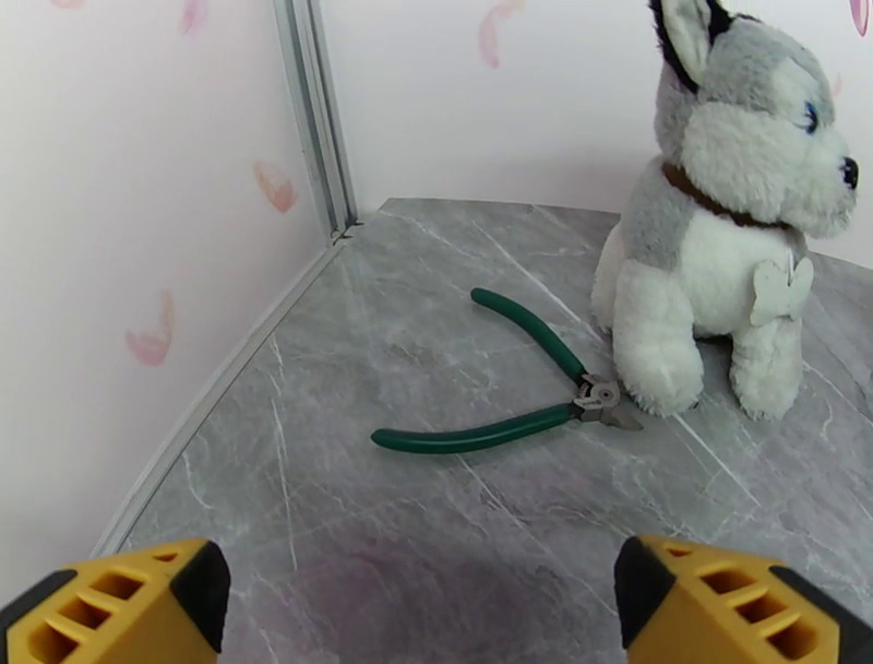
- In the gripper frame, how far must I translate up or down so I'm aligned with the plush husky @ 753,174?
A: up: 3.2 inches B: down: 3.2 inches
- A: up: 3.2 inches
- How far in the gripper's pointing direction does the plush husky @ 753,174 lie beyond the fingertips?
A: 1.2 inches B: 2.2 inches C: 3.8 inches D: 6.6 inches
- C: 3.8 inches
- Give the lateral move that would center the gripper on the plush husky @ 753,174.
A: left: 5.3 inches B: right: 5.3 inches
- B: right: 5.3 inches
